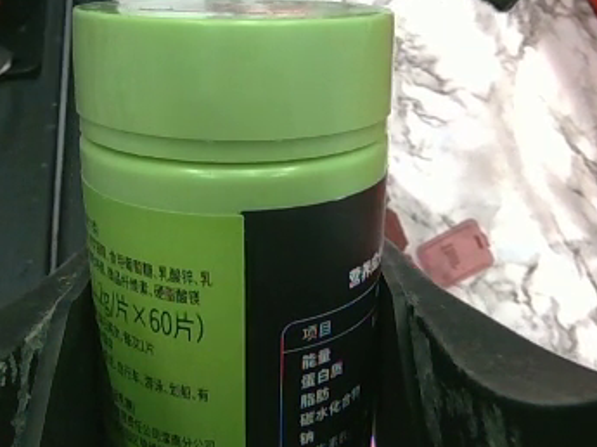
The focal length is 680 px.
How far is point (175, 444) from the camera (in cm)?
10.0
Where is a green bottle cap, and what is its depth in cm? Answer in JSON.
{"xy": [229, 80], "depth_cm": 8.6}
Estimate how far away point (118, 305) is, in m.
0.100
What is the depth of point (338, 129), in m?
0.093
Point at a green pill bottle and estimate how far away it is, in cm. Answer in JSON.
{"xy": [234, 115], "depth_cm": 8.7}
